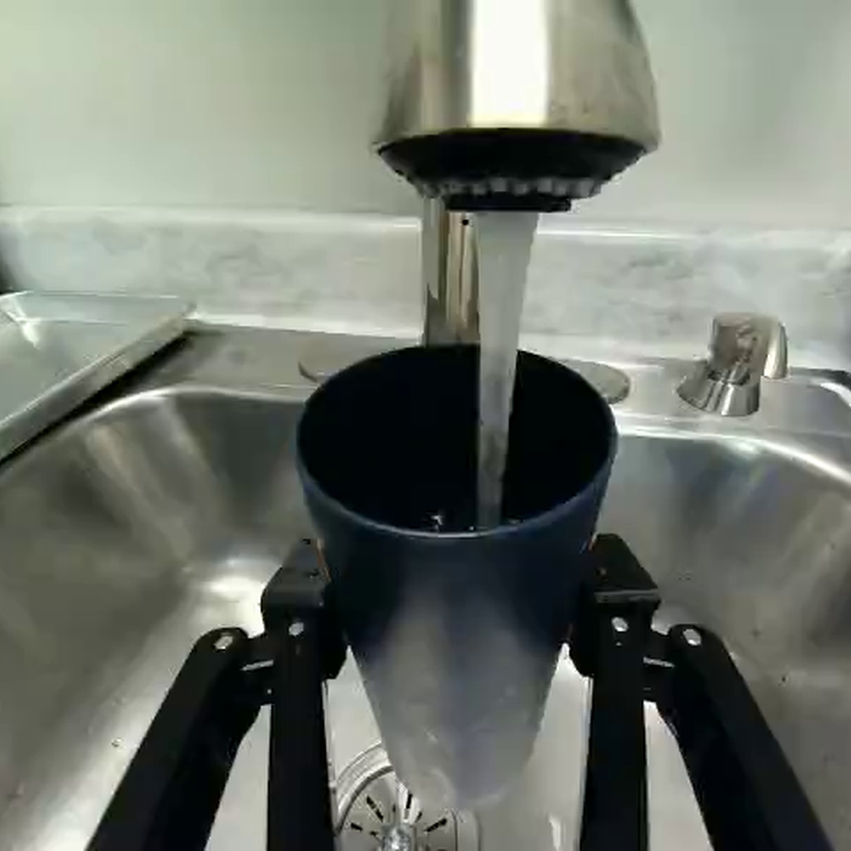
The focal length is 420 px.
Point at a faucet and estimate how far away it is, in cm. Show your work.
Position in the image: (747, 341)
Opposite edges: (715, 412), (766, 317)
Size in pixels = √((766 − 715)² + (412 − 317)²) = 108 px
Real size ≈ 7.0 cm
Distance from the camera = focal length × real size ÷ size in pixels = 420 × 7.0 ÷ 108 = 27.2 cm
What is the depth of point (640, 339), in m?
0.373
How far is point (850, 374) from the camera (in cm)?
33.6
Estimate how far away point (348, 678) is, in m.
0.354
